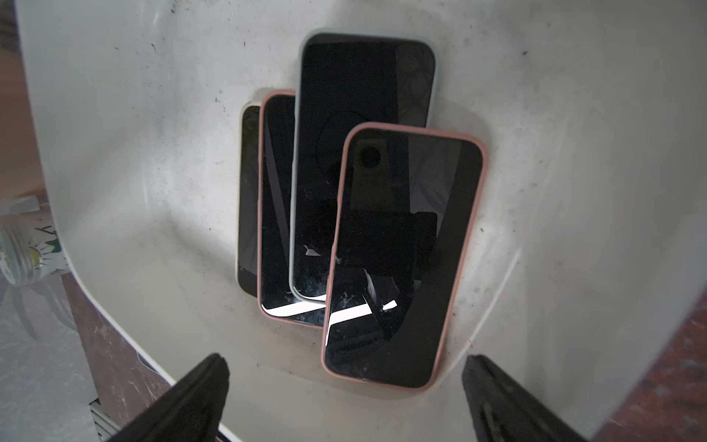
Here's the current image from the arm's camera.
how much do we translate the arm in the plane normal to the approach direction to target the pink-cased phone @ x=384, y=126
Answer in a sentence.
Depth aside, aligning with the pink-cased phone @ x=384, y=126 needs a move of 1.9 centimeters to the right and 7.2 centimeters up.
How far should I advance the hand so its fingertips are level with the pink-cased phone @ x=384, y=126? Answer in a sentence.
Only counting the approach direction, the pink-cased phone @ x=384, y=126 is forward of the fingertip plane by 7.1 centimeters.
